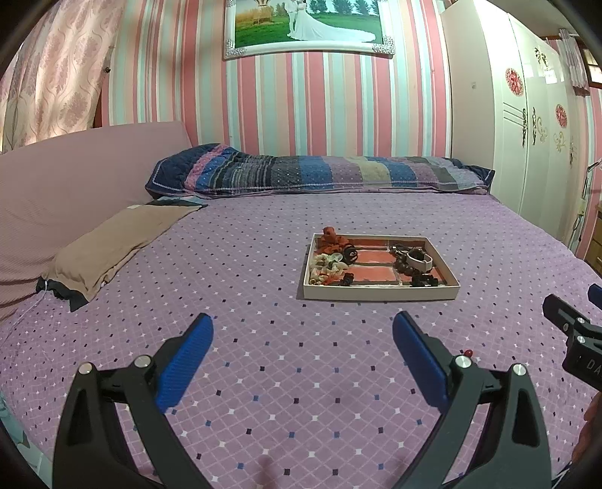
(1) From the camera, how far is the spot at pixel <262, 175>? No need to be exact.
Solution: 119 centimeters
(2) How far is the spot at pixel <295, 194> away from the spot at pixel <363, 423>? No need to be exact.
Solution: 106 centimeters
(3) the depth at the spot at pixel <295, 194>? No need to be exact.
Solution: 115 centimeters
(4) What's nearer the camera in this picture, the spot at pixel <363, 423> or the spot at pixel <251, 157>?
Solution: the spot at pixel <363, 423>
(5) Does the spot at pixel <434, 75> appear closer to the camera than the spot at pixel <419, 227> in this picture? True or false?
Solution: false
(6) Give me the range from the camera to the spot at pixel <331, 315>. No need to be exact.
Solution: 40 centimeters
